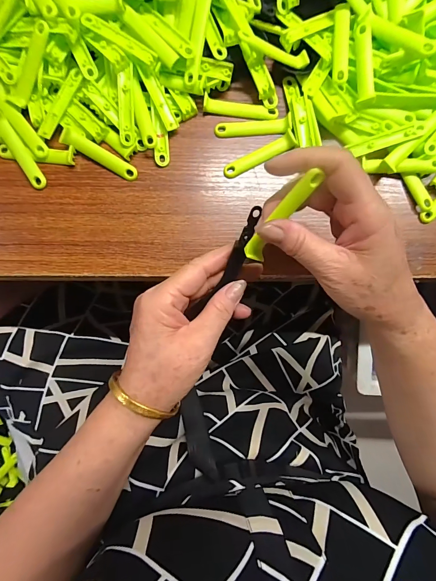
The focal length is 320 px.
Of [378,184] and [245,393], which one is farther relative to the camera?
[245,393]

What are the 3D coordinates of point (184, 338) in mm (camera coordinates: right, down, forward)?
(-25, 35, 233)

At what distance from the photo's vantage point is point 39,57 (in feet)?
0.982

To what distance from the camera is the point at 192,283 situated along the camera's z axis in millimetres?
245

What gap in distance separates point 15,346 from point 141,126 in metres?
0.331

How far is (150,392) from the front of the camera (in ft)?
0.751

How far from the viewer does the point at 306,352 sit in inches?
17.73

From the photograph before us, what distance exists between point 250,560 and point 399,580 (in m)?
0.083

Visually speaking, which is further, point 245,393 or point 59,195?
point 245,393

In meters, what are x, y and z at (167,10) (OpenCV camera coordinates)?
(-0.047, -0.264, 0.299)

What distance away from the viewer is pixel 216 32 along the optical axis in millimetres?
300

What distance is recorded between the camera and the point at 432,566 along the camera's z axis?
186 mm

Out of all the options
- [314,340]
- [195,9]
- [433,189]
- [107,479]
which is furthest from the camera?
[314,340]

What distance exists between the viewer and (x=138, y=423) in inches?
9.20

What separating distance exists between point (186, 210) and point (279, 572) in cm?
28.7

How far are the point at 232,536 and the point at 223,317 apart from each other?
0.143 metres

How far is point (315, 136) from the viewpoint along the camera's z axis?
0.311 meters

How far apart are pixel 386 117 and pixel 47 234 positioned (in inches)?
13.92

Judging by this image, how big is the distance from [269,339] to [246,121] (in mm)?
283

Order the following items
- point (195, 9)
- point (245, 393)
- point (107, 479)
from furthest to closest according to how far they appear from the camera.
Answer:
point (245, 393)
point (195, 9)
point (107, 479)

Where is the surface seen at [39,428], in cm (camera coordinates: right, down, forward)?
(-23.5, 18.2, 41.7)

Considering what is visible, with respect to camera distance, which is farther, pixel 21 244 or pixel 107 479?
pixel 21 244

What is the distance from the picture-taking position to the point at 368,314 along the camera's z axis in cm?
22.9
